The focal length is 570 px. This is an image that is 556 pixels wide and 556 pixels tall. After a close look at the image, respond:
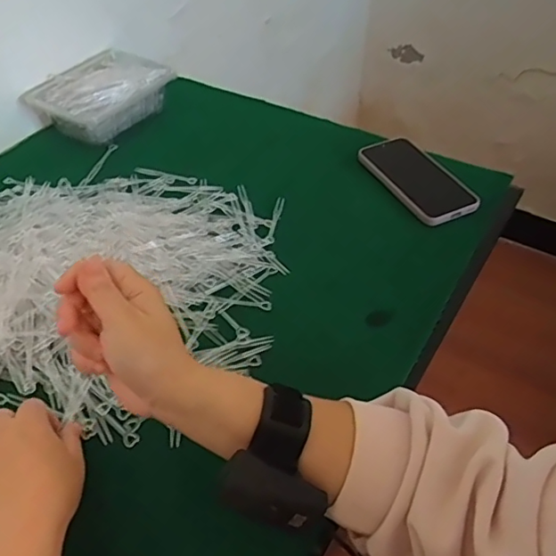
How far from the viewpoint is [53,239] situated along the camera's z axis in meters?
0.590

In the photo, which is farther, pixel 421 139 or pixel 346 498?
pixel 421 139

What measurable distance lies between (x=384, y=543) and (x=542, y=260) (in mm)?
1415

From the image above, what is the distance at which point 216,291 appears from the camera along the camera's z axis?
566 mm

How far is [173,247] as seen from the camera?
592mm

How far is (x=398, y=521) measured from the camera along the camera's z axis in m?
0.378

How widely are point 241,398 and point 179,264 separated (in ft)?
0.758

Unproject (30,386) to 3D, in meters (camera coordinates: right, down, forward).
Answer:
(-0.218, 0.095, 0.498)

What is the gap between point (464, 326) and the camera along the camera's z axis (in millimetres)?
1488

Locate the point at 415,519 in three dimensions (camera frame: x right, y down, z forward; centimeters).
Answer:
(8.9, 15.7, 36.8)

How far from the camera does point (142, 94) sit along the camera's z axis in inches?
29.89

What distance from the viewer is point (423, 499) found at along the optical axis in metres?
0.368

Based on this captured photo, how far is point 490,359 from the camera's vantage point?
1.412 metres

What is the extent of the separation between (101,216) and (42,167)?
0.228 metres

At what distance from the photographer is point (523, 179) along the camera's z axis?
6.109ft

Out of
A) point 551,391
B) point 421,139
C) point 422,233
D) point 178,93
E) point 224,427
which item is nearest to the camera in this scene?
point 224,427

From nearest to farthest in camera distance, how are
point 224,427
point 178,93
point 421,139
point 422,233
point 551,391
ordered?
1. point 224,427
2. point 422,233
3. point 178,93
4. point 551,391
5. point 421,139

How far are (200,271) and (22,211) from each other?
0.748 ft

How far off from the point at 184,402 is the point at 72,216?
1.088 feet

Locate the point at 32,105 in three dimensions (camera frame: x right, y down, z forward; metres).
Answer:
(-0.322, -0.226, 0.742)

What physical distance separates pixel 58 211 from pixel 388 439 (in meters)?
0.438

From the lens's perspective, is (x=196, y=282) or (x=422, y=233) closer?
(x=196, y=282)

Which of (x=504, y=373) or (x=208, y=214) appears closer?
(x=208, y=214)
